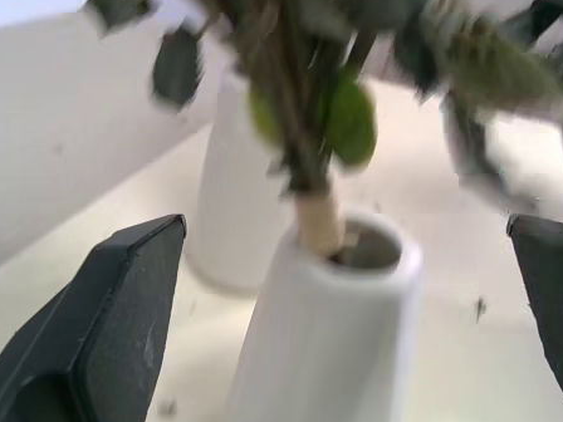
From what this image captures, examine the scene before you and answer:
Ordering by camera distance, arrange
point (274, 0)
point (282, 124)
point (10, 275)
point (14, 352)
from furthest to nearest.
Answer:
point (10, 275)
point (282, 124)
point (274, 0)
point (14, 352)

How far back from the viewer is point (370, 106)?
0.113 metres

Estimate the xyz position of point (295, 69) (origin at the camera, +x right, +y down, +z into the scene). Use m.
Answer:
(0.003, -0.030, 0.104)

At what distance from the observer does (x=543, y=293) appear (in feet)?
0.290

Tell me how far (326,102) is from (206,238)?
8.33 inches

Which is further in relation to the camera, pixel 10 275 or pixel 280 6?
pixel 10 275

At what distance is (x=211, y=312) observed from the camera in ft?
1.010

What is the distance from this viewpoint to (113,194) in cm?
40.1

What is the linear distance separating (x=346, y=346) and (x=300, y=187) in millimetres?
48

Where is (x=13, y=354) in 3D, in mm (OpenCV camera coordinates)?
(-33, 18, 63)

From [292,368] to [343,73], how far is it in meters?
0.088

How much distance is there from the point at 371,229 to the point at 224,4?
0.085 m

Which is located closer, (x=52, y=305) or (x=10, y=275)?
(x=52, y=305)

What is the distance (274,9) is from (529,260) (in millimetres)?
67

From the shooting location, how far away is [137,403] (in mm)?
78

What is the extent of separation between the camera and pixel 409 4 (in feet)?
0.273

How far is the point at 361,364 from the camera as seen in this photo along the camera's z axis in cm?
14.4

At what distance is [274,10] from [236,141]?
0.596 feet

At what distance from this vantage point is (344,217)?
16.0 cm

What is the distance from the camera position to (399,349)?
5.95 inches

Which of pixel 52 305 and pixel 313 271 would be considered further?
pixel 313 271

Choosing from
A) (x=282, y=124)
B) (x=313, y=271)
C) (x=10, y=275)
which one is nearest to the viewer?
(x=282, y=124)

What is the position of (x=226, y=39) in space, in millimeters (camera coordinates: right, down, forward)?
(-12, -36, 103)
